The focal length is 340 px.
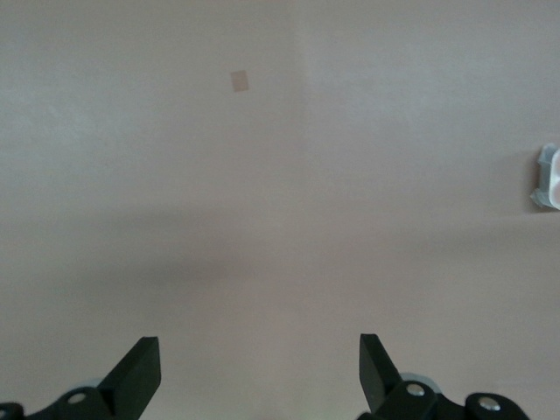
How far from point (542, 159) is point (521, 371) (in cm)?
39.0

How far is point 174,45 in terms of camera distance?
0.51 metres

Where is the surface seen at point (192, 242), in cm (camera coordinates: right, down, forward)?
(-15.2, 4.9, 56.8)

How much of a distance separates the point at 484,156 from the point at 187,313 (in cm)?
56.4

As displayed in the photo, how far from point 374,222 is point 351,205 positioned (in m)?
0.05

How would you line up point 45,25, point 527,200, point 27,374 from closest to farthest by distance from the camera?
point 45,25 < point 527,200 < point 27,374

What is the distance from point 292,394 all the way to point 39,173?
58.0 centimetres

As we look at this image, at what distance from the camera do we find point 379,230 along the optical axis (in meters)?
0.57

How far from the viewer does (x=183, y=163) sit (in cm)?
54.3

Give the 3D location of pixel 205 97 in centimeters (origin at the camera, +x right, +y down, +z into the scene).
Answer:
(-12.0, -18.0, 52.3)

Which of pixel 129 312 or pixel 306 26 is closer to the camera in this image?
pixel 306 26

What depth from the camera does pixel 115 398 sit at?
0.374 feet

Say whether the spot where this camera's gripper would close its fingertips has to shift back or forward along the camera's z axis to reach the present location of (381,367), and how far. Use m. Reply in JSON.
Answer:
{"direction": "back", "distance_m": 0.045}

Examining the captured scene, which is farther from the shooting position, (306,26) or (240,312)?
(240,312)

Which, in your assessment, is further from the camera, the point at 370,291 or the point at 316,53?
the point at 370,291

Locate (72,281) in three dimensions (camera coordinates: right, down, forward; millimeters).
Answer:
(-362, 116, 578)

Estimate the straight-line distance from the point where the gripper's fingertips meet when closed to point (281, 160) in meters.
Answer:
0.41

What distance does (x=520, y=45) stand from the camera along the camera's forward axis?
51.4 centimetres

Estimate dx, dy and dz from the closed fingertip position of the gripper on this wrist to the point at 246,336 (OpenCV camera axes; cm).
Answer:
(-5.5, 15.7, 43.9)

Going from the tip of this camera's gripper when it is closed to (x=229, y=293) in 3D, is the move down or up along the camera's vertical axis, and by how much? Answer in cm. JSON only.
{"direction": "down", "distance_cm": 7.6}

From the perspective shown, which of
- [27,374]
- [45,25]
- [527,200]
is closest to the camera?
[45,25]

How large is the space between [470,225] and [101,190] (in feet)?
2.02

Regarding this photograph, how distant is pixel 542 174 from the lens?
0.55 metres

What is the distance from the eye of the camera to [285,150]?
54.1cm

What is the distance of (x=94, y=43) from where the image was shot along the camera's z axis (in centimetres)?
50.5

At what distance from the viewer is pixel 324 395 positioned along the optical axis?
0.63 metres

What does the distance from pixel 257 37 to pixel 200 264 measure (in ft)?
1.22
